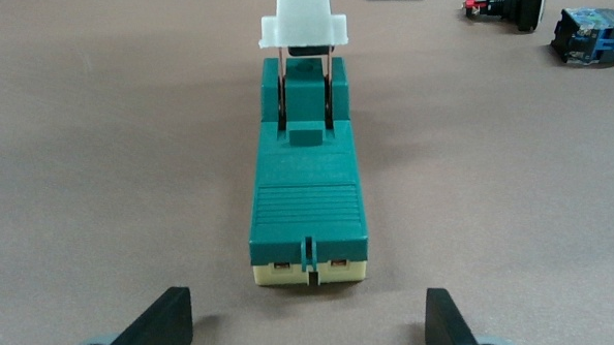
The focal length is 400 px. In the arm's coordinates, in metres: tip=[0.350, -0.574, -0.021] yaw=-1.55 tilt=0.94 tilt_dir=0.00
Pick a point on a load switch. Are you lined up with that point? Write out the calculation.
Load switch: at (309, 196)
Spot straight below the gripper: (308, 310)
Gap right in the image: about 0.000 m
Gap up in the image: about 0.024 m
Image right, in the arm's axes = (cos(yaw), sin(yaw)) = (cos(-1.55), sin(-1.55)) = (0.021, -1.000)
Image up, in the arm's axes = (-sin(yaw), cos(yaw)) = (1.000, 0.021)
Move = gap right * image right + gap up * image up = 0.000 * (0.021, -1.000) + 0.024 * (1.000, 0.021) = (0.024, 0.001) m
New position = tip + move = (0.350, -0.574) + (0.024, 0.001) = (0.374, -0.573) m
Distance to move = sqrt(0.024^2 + 0.001^2) = 0.024 m
Lined up (within 0.02 m)? 0.024 >= 0.02, so no
